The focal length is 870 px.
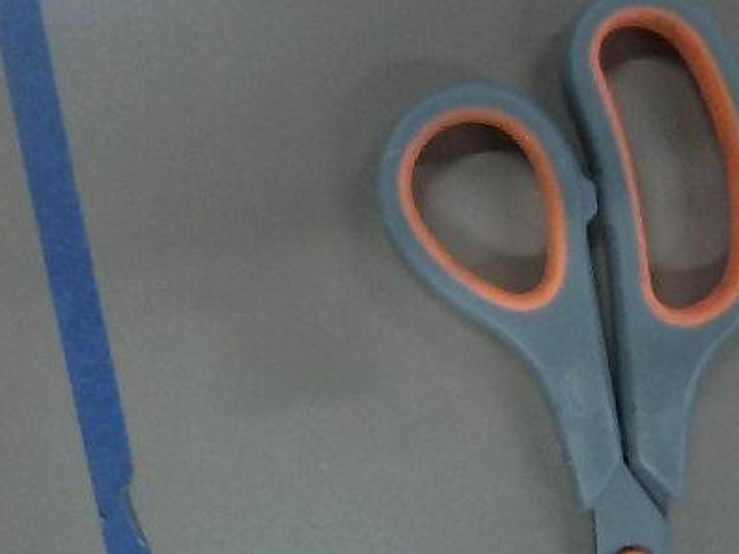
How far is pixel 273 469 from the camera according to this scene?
19.1 cm

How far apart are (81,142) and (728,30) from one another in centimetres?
13.7

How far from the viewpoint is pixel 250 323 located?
189 millimetres

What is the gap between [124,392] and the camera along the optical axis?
191mm

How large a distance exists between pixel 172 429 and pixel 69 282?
39mm

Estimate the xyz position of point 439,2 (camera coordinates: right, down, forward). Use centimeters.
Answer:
(1.4, -5.6, 18.3)

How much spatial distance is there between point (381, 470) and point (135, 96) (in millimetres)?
96

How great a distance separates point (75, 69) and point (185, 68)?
0.075ft

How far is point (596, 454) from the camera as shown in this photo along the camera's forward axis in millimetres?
180

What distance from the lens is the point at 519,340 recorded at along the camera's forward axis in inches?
7.02

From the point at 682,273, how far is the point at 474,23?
0.225 feet

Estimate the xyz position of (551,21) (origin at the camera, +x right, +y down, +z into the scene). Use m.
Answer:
(0.038, -0.053, 0.182)

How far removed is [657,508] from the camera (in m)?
0.182

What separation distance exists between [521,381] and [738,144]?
6.6 cm

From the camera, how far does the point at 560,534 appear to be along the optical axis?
19.1 cm

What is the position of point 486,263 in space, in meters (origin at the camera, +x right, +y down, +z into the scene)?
(0.025, -0.003, 0.187)

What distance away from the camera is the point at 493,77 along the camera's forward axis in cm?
18.4

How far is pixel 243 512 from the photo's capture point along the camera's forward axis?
0.630 feet
